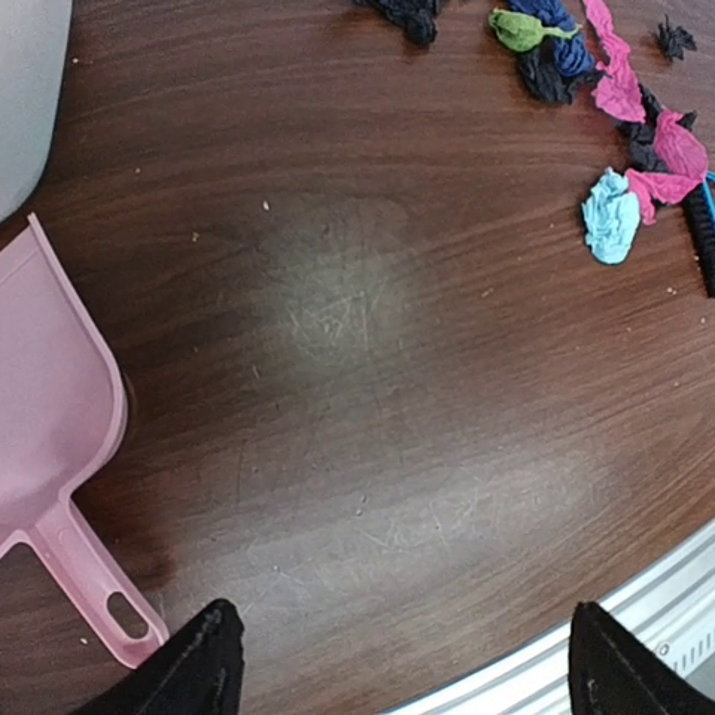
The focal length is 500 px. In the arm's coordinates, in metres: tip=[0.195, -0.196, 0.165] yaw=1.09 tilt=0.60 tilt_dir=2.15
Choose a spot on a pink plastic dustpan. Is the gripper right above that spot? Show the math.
Pink plastic dustpan: pixel (18, 395)
Where the gripper would land: (304, 506)
Offset right in the image ≈ -0.147 m
Offset up in the image ≈ 0.051 m
Image right, in the arm's axes = (cos(yaw), sin(yaw)) = (cos(1.09), sin(1.09)) = (0.462, 0.887)
Image up, in the arm's axes = (-sin(yaw), cos(yaw)) = (-0.887, 0.462)
Move = offset right × image right + offset up × image up = -0.147 × (0.462, 0.887) + 0.051 × (-0.887, 0.462) = (-0.113, -0.107) m
New position = tip + move = (0.195, -0.196) + (-0.113, -0.107) = (0.082, -0.303) m
Distance to move = √((-0.113)² + (-0.107)²) = 0.156 m
Lined up (within 0.02 m)? 0.156 ≥ 0.02, so no
